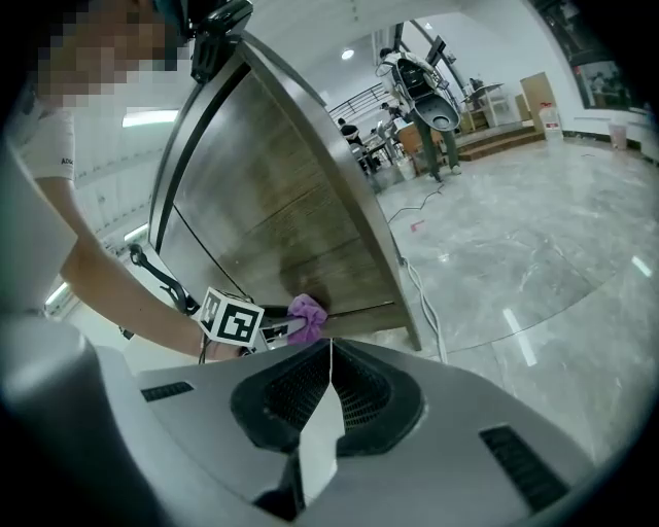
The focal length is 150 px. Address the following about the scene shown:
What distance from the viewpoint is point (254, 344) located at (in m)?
0.214

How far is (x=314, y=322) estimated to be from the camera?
33.2 cm

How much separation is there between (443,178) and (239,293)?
2.051m

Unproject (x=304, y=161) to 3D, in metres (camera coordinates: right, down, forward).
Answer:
(-0.035, -0.134, 0.183)

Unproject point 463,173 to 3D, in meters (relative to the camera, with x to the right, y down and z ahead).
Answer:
(1.360, -0.910, 1.176)

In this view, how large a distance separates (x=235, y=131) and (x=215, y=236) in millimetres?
225

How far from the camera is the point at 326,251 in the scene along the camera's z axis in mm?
255

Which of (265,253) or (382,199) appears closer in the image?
(265,253)

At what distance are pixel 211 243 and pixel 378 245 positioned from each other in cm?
37.1

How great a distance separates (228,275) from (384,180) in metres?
2.746

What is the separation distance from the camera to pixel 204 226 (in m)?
0.297

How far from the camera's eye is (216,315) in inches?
6.90

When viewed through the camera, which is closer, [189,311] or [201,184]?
[201,184]

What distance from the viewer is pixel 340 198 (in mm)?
201

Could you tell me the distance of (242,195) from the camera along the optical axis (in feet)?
0.760

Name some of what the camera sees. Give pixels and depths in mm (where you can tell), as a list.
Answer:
- cabinet door [278, 225]: 249 mm
- marble floor [515, 268]
- white cable [425, 305]

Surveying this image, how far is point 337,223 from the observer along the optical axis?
0.734ft

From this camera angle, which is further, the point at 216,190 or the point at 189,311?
the point at 189,311
